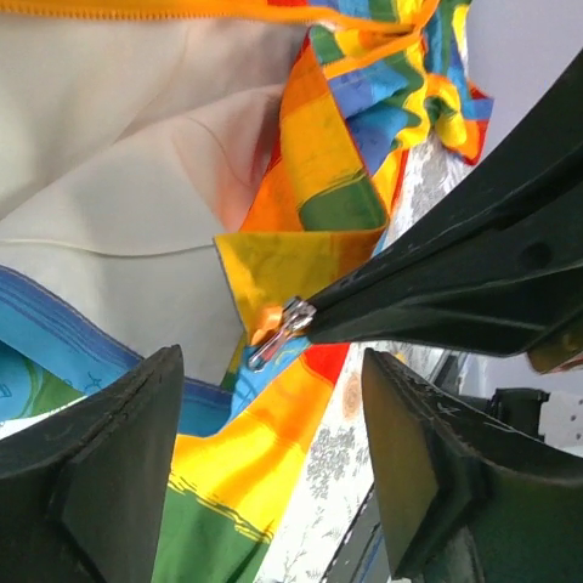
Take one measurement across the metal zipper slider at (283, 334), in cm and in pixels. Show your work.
Physical size ≈ 2.7 cm
Opposite edges: (259, 370), (306, 301)
Size in the image = √((306 − 259)² + (370 − 301)²) = 83 px
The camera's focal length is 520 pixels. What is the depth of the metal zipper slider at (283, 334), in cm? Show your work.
Depth = focal length × physical size / size in the image = 520 × 2.7 / 83 = 16.9 cm
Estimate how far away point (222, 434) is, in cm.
28.4
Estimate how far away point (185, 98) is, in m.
0.252
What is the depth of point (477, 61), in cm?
73.2
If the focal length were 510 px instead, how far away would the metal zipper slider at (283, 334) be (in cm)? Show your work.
Depth = focal length × physical size / size in the image = 510 × 2.7 / 83 = 16.6 cm
